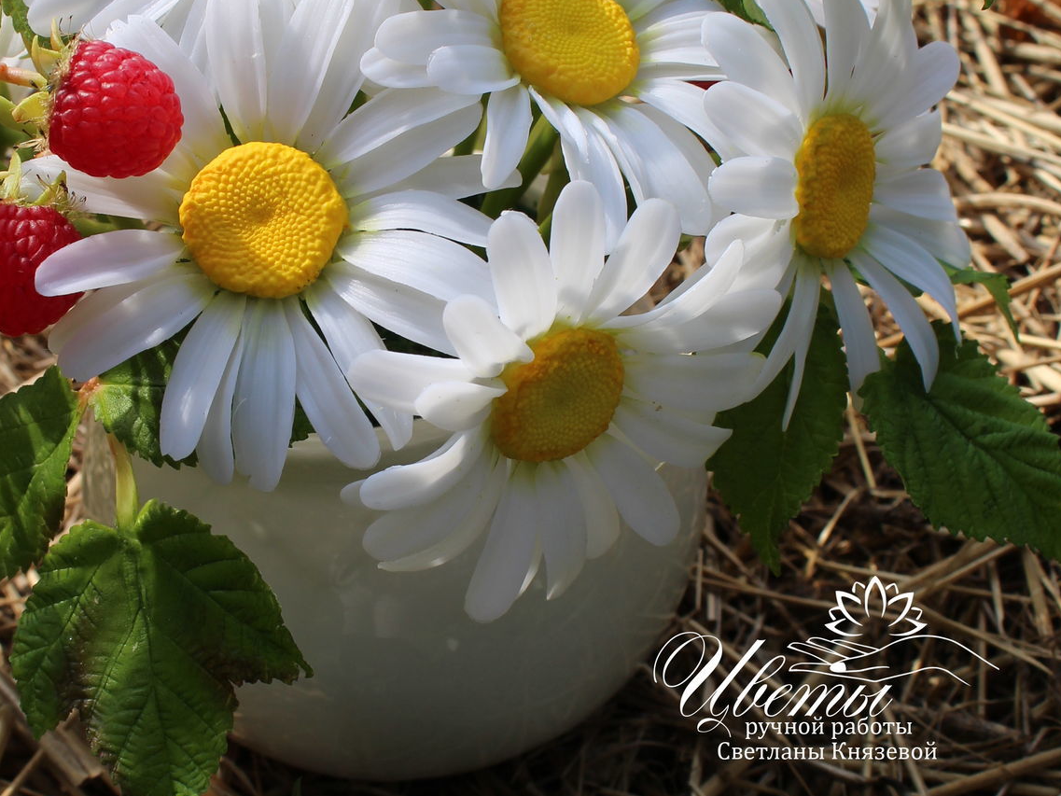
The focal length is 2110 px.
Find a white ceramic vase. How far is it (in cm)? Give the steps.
Pixel: (420, 625)
Edge pixels: (89, 508), (638, 663)
Apparent size = √((638 − 89)² + (663 − 508)²) = 570 px
Actual size ≈ 10.8 cm
Distance = focal length × actual size / apparent size = 2110 × 10.8 / 570 = 40.0 cm
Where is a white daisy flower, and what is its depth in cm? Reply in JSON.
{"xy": [273, 230], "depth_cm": 34.7}
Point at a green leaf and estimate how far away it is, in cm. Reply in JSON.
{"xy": [148, 652], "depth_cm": 35.5}
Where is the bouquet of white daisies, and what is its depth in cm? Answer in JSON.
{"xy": [395, 126], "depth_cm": 35.0}
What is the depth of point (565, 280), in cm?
33.3
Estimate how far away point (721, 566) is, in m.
0.51
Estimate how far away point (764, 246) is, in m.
0.34
